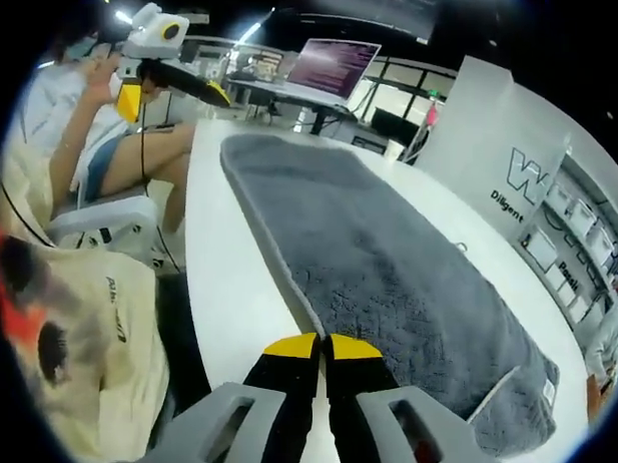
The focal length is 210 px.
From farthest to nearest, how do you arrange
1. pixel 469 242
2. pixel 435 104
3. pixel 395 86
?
pixel 395 86, pixel 435 104, pixel 469 242

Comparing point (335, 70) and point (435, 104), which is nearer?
point (335, 70)

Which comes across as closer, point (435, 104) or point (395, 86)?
point (435, 104)

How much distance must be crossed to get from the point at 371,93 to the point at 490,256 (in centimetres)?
449.1

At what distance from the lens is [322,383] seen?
0.10m

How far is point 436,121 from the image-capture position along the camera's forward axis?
210.9 cm

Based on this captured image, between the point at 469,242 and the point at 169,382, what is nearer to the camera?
the point at 169,382

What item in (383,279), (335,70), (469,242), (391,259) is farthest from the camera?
(335,70)

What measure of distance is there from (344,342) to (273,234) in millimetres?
114

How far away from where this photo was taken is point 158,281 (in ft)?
0.83

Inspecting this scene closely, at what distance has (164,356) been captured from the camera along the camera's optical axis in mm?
168

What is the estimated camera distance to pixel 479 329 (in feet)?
0.52

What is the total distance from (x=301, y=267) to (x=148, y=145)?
701mm

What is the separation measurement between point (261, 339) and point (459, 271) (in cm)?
27.6

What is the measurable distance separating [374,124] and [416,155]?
1.27 m

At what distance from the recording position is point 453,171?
2112 mm

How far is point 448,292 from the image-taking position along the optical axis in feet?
0.64

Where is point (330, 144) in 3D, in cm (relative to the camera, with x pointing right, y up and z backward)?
(6.4, 27.0, -62.1)

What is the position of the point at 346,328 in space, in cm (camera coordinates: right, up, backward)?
(2.4, -6.4, -12.9)

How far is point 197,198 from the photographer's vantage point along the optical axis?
7.67 inches

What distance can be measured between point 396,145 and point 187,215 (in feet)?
2.67

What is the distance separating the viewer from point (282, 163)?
317 millimetres

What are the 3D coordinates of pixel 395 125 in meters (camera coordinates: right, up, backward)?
(1.363, 1.706, -2.899)
